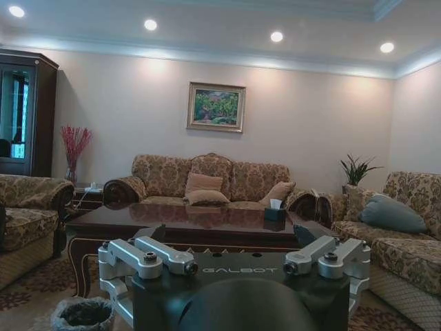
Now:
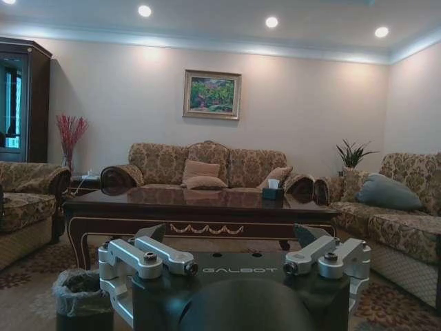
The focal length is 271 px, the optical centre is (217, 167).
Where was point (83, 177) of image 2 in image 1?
[86, 189]
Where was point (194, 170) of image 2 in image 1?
[197, 183]
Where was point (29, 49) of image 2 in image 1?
[36, 62]
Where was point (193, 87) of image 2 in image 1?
[198, 100]
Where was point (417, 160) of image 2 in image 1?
[422, 180]
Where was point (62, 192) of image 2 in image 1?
[65, 204]
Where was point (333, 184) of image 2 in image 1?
[336, 202]
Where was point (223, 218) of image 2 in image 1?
[224, 242]
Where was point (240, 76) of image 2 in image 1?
[244, 88]
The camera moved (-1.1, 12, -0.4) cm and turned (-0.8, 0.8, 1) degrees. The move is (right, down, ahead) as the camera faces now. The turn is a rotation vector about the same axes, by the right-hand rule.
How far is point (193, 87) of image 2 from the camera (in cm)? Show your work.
Same point in image 1: (198, 100)
Lens distortion: small
With the camera's turn undone = (198, 100) rotated by (0.8, -0.8, -1) degrees = (193, 96)
Shift in y = 96 - 87 = 9 px, too small to triangulate
Depth by eye ≈ 374.7 cm
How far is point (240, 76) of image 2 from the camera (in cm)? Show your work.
Same point in image 1: (244, 88)
Lens distortion: small
With the camera's turn undone = (244, 88) rotated by (0.8, -0.8, -1) degrees = (239, 84)
Shift in y = 84 - 76 = 8 px, too small to triangulate
Depth by eye ≈ 377.1 cm
